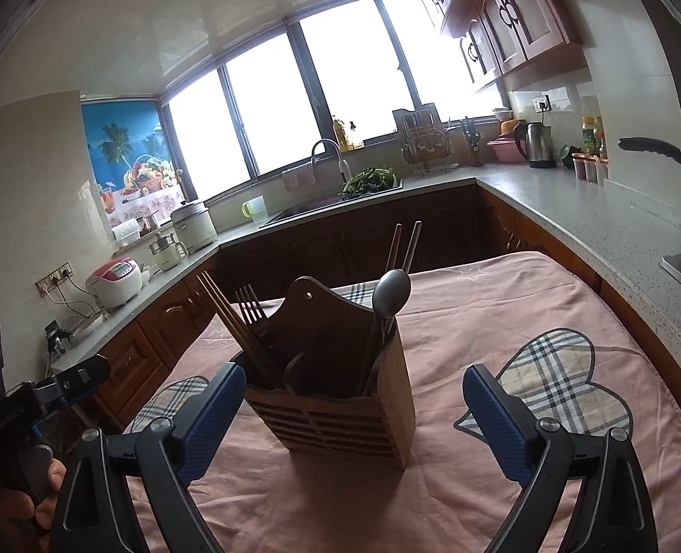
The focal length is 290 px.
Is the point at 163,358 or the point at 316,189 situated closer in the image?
the point at 163,358

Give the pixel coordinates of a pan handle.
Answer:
(657, 147)

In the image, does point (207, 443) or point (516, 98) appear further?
point (516, 98)

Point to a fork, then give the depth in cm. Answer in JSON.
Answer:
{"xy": [251, 303], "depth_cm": 28.2}

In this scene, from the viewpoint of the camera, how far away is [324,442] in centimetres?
24.3

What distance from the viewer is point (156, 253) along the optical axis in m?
1.414

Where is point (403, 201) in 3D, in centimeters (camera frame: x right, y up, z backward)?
(28.5, 34.3, -125.4)

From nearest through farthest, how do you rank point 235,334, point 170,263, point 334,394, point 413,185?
1. point 334,394
2. point 235,334
3. point 413,185
4. point 170,263

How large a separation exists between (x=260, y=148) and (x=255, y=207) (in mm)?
616

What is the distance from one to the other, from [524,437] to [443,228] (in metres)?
1.304

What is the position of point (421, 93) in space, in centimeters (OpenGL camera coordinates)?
(54.5, 127.7, -161.9)

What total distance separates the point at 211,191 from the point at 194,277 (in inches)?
48.49

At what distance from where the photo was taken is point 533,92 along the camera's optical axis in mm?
1079

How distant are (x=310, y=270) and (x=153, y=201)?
4.832 feet

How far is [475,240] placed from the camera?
1.241 meters

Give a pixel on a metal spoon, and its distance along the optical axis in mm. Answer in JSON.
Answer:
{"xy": [391, 292], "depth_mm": 196}

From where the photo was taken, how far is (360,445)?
22.5 centimetres

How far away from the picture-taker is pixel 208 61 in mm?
1674

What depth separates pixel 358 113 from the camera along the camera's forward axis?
177.2cm

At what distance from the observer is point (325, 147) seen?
5.671 ft
